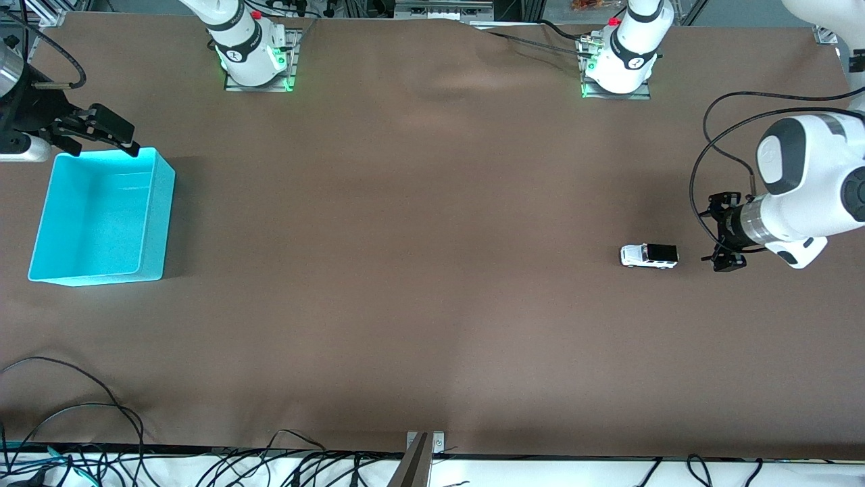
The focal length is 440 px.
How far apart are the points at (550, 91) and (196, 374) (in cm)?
115.6
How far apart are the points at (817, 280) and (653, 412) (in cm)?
54.4
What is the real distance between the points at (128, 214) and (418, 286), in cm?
76.8
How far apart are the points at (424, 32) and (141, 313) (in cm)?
106.6
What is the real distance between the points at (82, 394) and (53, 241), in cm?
36.9
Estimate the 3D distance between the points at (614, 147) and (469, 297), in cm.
57.2
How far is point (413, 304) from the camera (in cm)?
105.5
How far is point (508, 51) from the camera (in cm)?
127.6
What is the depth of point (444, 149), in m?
1.186
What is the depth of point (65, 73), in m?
1.276
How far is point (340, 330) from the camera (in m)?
1.034
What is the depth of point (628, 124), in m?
1.213
